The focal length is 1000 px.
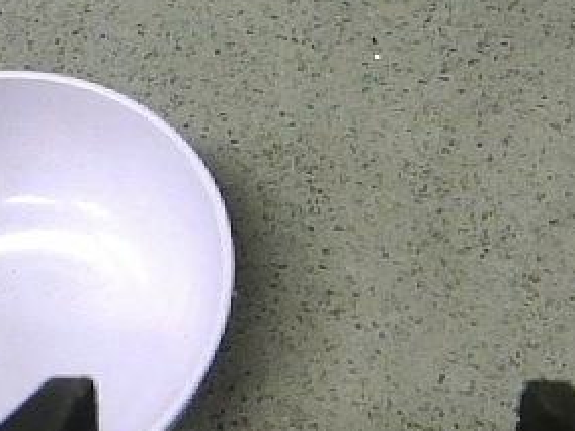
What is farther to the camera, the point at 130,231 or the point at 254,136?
the point at 254,136

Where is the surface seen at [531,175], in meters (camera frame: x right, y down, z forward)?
(0.086, -0.014, 0.354)

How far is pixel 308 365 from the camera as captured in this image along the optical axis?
0.316 m

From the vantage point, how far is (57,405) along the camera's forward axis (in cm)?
10.6

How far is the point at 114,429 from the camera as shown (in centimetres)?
29.0

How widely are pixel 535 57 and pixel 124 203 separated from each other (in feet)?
0.559

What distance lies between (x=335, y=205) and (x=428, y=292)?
45 millimetres

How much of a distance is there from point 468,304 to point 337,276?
44 mm

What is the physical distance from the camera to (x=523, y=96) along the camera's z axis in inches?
14.69

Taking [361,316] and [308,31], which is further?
[308,31]

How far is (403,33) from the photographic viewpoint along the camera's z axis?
389mm

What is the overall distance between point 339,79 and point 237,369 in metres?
0.122

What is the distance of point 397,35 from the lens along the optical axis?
388mm

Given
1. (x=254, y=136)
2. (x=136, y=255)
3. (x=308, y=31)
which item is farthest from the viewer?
(x=308, y=31)

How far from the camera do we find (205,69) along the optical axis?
378 millimetres

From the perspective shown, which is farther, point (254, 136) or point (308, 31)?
point (308, 31)

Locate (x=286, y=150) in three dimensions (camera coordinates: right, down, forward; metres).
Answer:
(0.000, -0.023, 0.360)

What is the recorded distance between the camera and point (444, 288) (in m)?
0.331

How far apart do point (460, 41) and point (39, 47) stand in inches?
6.33

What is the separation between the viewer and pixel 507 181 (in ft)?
1.159

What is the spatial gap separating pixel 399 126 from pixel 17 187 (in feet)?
0.446

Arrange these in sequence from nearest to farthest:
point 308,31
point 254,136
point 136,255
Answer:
1. point 136,255
2. point 254,136
3. point 308,31

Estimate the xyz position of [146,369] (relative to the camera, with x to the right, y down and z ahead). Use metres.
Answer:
(-0.041, 0.045, 0.296)
